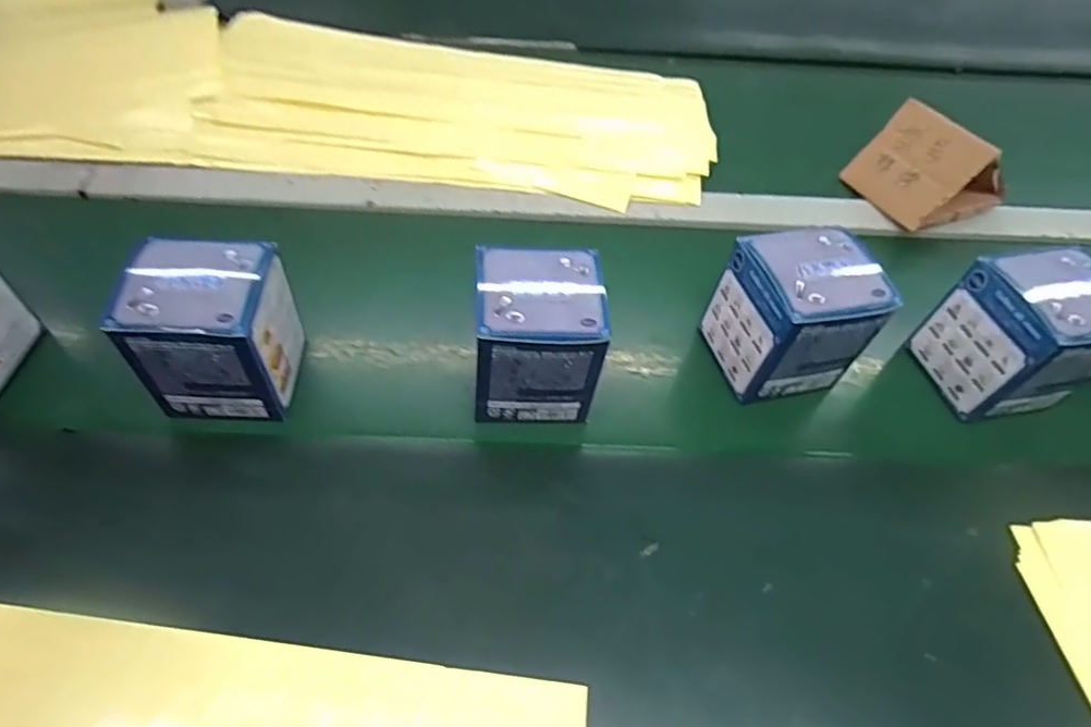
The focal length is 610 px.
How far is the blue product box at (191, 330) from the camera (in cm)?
40.4
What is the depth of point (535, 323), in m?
0.372
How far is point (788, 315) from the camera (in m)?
0.395
